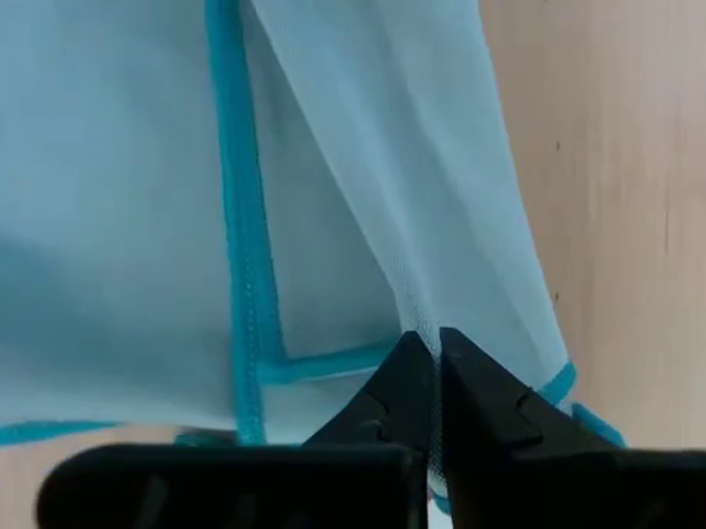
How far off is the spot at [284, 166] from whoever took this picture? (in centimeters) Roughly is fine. That's 14 cm.
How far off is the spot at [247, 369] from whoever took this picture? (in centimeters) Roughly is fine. That's 14 cm.
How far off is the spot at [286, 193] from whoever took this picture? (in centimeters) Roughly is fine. That's 14 cm.
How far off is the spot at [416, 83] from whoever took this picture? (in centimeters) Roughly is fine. That's 14 cm.
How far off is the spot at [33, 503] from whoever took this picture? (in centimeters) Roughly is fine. That's 14 cm.
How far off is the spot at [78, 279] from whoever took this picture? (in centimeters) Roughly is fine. That's 14 cm.
